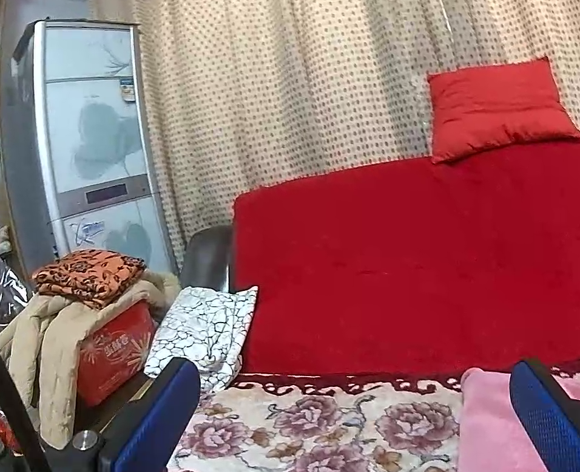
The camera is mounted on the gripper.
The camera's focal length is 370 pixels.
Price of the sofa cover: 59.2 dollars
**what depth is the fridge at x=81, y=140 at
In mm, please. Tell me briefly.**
The depth is 1178 mm.

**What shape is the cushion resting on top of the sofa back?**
Roughly square

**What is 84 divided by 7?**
12

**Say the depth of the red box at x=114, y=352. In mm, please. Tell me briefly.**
It's roughly 833 mm from the lens.

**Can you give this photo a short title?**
Living room with a covered sofa

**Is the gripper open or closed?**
It is open

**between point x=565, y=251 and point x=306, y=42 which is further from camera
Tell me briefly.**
It's point x=306, y=42.

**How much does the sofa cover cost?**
The sofa cover costs 59.2 dollars.

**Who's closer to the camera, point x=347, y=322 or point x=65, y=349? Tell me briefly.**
Closer: point x=65, y=349

